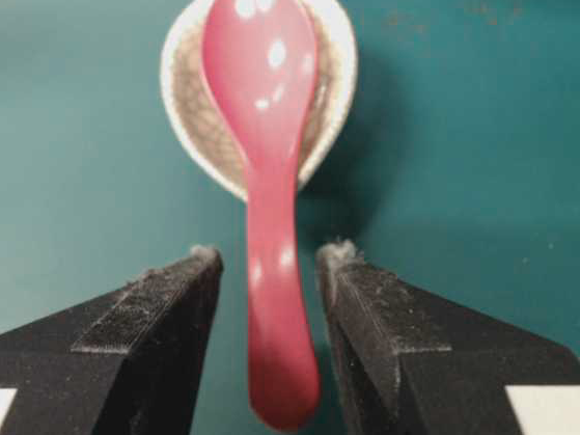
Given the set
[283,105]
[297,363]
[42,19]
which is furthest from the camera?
[42,19]

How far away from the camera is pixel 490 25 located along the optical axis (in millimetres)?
243

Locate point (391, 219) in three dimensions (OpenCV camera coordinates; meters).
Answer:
(0.031, 0.001, 0.208)

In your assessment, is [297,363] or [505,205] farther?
[505,205]

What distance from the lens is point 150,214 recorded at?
22.3 centimetres

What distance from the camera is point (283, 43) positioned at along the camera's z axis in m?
0.195

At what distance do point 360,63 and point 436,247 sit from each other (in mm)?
80

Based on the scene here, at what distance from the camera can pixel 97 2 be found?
0.953 feet

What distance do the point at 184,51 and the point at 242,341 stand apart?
3.49 inches

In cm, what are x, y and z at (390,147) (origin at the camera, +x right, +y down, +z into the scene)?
(3.3, -2.3, 22.3)

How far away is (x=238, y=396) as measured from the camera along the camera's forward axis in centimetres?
18.5

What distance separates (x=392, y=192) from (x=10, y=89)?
0.532ft

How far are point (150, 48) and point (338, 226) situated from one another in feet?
0.382

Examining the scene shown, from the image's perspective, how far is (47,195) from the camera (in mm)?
235

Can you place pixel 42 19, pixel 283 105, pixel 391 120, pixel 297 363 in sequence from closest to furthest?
pixel 297 363 < pixel 283 105 < pixel 391 120 < pixel 42 19

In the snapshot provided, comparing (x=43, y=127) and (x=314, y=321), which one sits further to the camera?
(x=43, y=127)

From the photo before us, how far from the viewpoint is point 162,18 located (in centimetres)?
27.8

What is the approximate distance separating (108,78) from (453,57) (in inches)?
5.17

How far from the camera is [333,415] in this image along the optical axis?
0.178 m

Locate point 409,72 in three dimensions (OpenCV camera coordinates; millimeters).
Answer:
(42, -51, 238)

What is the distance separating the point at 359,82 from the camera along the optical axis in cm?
24.0

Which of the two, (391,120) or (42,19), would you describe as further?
(42,19)

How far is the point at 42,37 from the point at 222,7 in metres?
0.119
